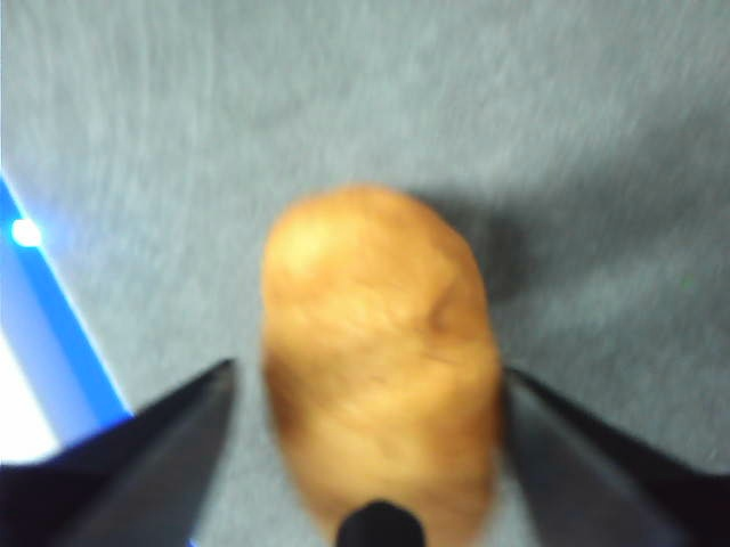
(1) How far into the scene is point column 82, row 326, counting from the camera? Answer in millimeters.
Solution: 163
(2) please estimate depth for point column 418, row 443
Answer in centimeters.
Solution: 11
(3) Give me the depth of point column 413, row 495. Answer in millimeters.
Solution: 110
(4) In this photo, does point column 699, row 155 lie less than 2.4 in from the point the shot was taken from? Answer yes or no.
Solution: No
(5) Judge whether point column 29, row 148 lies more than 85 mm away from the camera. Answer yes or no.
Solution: Yes
